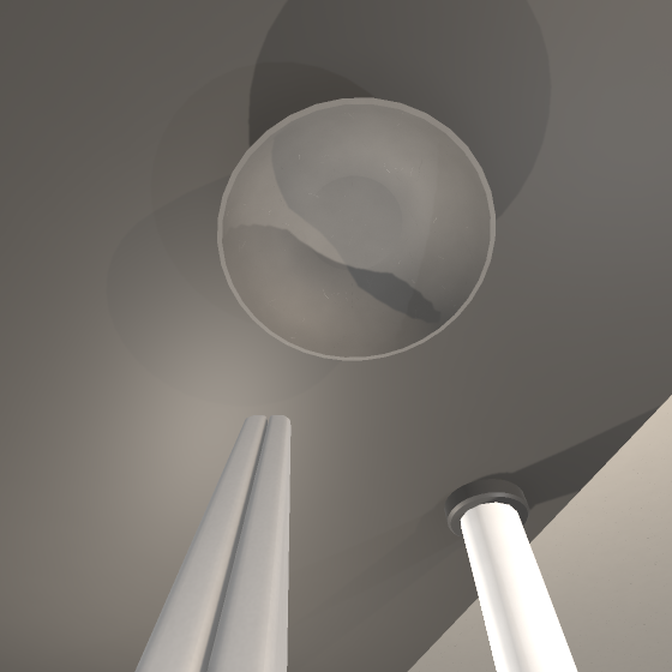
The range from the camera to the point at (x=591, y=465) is 475 mm.
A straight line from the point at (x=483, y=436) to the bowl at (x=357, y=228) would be 255 mm long.
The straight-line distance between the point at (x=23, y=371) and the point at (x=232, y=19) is 335 mm.
